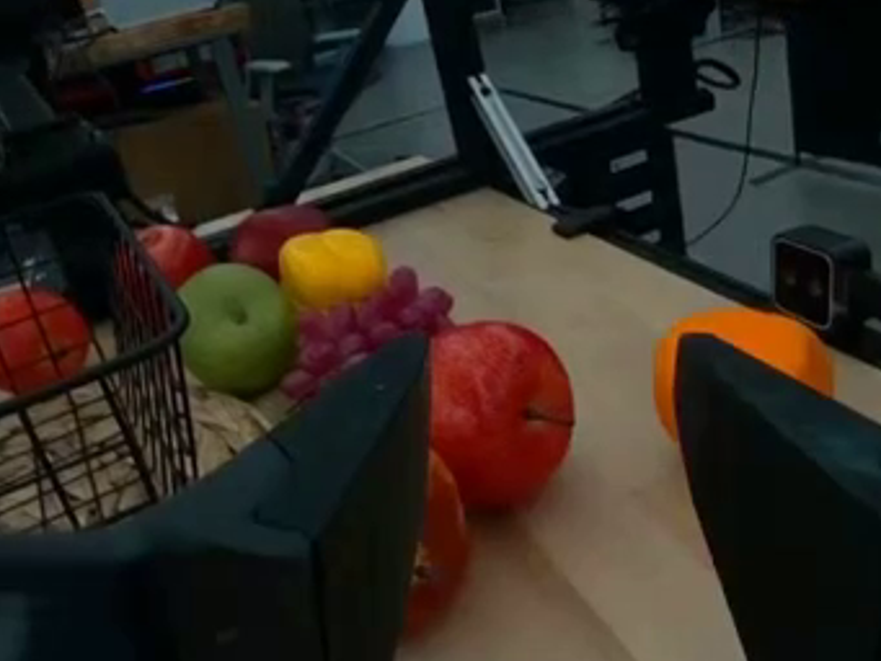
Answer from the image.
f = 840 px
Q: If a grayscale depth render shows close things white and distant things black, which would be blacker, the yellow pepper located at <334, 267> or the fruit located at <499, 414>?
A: the yellow pepper
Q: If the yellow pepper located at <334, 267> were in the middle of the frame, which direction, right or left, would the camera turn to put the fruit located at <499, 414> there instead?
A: right
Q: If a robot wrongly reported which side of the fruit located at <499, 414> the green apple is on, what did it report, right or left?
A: right
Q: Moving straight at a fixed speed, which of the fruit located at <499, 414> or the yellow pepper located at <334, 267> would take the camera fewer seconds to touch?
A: the fruit
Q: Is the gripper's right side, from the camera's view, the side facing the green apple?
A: no
